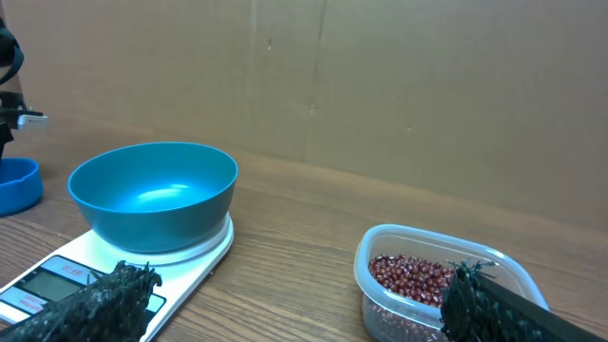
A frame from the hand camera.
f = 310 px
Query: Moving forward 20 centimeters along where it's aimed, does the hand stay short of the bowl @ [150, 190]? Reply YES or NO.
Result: YES.
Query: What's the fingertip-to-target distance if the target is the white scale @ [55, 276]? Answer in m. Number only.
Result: 0.315
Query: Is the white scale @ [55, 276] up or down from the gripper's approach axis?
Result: down
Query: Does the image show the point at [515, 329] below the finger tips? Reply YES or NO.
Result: YES.
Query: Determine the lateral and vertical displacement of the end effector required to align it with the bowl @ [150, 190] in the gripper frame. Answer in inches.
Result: left 7.7 / down 4.6
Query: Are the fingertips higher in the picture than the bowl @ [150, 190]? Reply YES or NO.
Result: NO.
